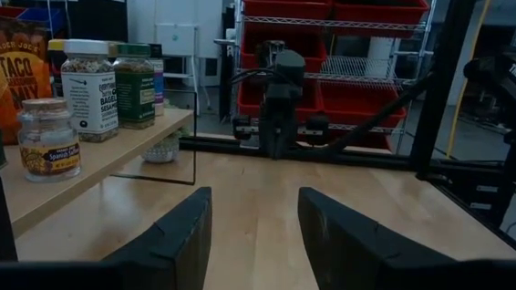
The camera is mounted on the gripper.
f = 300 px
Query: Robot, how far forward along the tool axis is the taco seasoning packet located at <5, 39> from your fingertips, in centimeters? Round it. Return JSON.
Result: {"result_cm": 20}
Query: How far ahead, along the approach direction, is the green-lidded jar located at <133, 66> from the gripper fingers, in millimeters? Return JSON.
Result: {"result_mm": 270}
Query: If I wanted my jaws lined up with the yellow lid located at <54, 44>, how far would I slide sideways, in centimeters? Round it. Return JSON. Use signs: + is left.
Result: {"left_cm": 22}
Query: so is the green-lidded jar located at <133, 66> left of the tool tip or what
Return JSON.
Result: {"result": true}
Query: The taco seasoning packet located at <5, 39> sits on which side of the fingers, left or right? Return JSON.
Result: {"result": "left"}
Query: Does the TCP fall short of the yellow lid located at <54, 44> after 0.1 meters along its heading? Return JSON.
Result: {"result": true}
